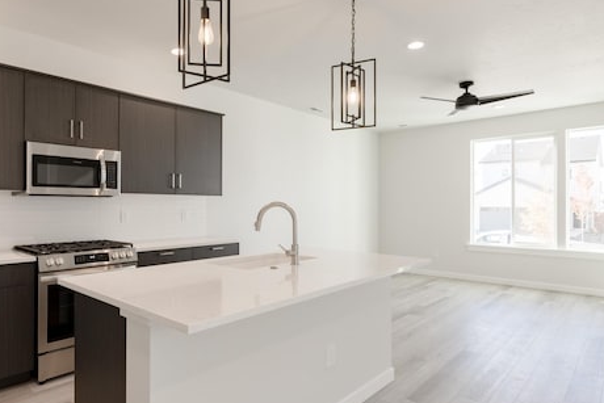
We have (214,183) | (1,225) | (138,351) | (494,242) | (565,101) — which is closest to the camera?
(138,351)

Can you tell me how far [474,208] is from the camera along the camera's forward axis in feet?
24.5

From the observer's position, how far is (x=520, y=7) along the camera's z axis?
10.1 ft

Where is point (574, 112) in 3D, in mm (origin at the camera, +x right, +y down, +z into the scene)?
(4026, -1336, 6428)

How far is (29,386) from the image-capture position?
9.06 feet

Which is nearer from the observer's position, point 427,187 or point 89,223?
point 89,223

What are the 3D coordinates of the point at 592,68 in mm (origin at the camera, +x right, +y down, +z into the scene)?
(3071, -1417, 4611)

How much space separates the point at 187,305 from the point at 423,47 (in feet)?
10.9

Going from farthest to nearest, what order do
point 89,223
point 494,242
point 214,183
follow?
point 494,242, point 214,183, point 89,223

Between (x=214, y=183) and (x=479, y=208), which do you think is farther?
(x=479, y=208)

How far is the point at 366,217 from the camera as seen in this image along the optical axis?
7963 mm

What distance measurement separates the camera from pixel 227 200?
16.5 feet

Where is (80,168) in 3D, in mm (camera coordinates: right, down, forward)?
(-1898, -281, 3238)

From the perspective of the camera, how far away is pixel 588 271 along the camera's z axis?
20.9 ft

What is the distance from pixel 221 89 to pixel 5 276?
320cm

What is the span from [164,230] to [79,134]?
1.42 m

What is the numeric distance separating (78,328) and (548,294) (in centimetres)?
646

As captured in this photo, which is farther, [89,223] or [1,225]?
[89,223]

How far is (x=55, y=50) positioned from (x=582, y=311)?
660 centimetres

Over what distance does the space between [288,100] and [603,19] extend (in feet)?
11.0

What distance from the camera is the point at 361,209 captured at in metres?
7.81

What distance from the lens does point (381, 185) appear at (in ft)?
27.4

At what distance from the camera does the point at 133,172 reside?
144 inches
